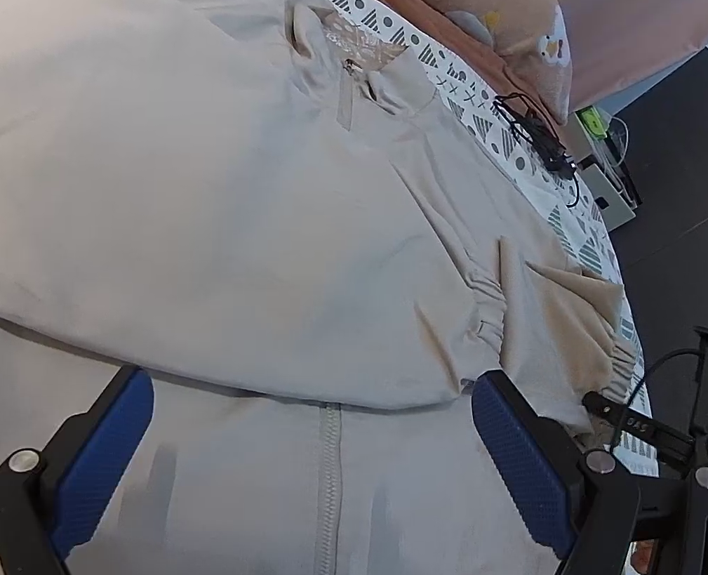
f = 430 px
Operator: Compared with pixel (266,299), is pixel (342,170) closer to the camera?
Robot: No.
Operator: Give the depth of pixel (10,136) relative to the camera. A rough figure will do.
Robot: Approximately 15 centimetres.
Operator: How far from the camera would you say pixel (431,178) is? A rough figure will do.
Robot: 36 centimetres.
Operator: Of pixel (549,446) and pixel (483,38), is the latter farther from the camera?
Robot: Yes.
